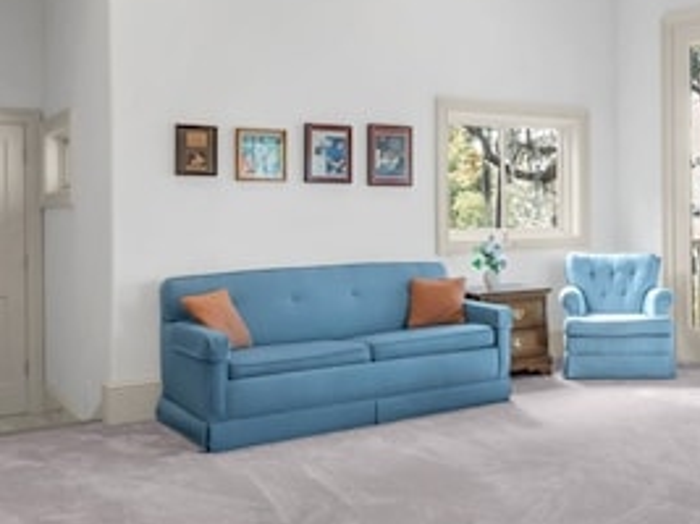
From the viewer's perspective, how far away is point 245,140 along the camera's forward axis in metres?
5.79

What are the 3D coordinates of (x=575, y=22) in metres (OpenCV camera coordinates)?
(1.76, -1.88, 7.02)

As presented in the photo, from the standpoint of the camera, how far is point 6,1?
6.84 m

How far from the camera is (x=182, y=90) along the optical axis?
5.63 metres

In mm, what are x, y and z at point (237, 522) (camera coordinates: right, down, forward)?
(-395, 963, 3533)

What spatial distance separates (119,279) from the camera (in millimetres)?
5486

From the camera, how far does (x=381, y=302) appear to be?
19.1 feet

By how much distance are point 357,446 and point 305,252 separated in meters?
1.74

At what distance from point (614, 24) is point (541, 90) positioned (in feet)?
3.21

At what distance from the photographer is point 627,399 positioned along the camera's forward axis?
17.8 feet

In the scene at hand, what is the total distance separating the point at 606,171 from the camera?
7178mm

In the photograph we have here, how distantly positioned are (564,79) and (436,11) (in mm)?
1230

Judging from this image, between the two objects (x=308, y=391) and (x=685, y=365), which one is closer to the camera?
(x=308, y=391)

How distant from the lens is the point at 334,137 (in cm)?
607

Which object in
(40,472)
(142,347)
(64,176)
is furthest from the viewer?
(64,176)

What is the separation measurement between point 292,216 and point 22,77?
2.29m

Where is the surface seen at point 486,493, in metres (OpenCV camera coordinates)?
(0.56, 0.94, 3.68)

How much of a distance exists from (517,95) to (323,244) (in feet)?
6.34

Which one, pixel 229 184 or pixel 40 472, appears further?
pixel 229 184

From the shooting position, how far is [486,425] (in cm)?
490

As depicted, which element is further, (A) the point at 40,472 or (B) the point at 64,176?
(B) the point at 64,176

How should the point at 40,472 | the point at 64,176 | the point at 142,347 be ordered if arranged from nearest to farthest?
the point at 40,472 → the point at 142,347 → the point at 64,176

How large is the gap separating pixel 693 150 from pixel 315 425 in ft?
11.9
